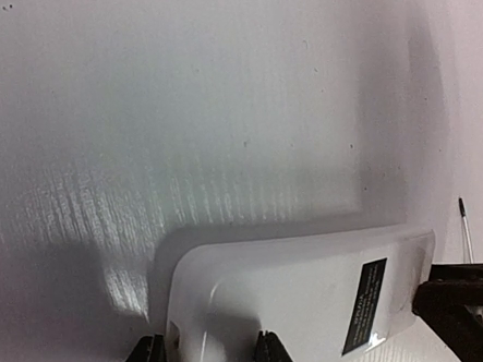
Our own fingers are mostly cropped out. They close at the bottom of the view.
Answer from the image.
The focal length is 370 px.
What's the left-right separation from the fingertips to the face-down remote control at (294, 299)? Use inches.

Right: 1.0 inches

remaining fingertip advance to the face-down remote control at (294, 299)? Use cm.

1.1 centimetres

